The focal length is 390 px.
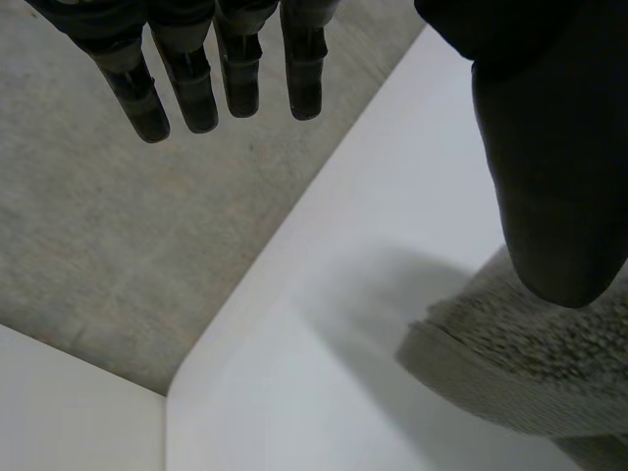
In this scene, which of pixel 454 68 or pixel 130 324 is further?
pixel 130 324

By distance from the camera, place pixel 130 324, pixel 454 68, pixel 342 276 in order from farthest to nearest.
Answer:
pixel 130 324 > pixel 454 68 > pixel 342 276

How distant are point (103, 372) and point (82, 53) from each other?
0.394 m

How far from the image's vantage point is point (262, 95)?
525mm

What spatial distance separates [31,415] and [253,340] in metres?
0.224

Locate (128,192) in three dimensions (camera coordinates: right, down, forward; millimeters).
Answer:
(-239, -59, 491)

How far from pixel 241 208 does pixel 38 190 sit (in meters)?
0.244

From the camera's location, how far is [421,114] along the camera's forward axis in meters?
0.431

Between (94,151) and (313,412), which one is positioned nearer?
(313,412)

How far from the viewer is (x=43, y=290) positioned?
480 millimetres

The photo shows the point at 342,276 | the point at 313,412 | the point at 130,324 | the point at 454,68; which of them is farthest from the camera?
the point at 130,324

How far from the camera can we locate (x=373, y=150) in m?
0.472

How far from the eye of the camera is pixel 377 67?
576mm

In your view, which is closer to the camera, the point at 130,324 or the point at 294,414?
the point at 294,414

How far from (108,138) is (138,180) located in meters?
0.059

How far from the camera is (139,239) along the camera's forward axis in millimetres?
507

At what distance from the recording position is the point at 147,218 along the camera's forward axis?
0.505m

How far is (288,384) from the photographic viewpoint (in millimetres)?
317

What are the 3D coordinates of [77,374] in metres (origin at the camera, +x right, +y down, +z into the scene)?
(-0.291, 0.166, 0.467)

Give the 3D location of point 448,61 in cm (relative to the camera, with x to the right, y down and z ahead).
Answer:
(15.9, -21.1, 45.6)

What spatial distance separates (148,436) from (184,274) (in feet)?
0.665

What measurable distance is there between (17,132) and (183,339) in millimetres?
327

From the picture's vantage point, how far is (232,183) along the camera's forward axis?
0.534 meters
